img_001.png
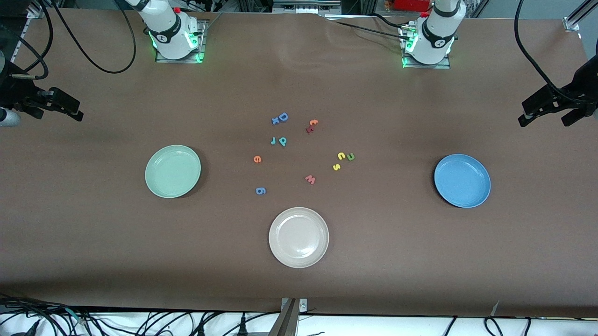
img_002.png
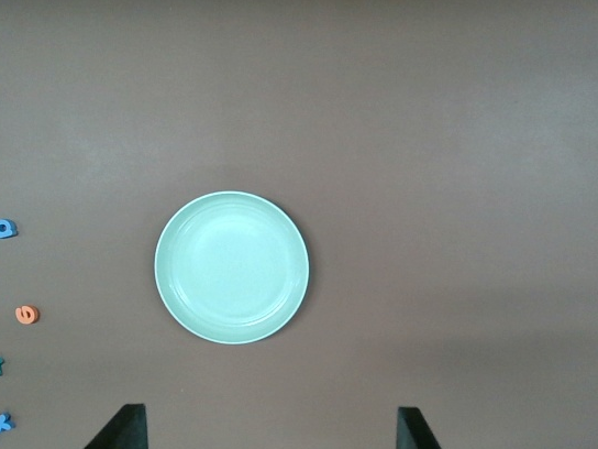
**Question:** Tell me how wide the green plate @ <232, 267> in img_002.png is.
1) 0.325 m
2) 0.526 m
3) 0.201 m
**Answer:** 3)

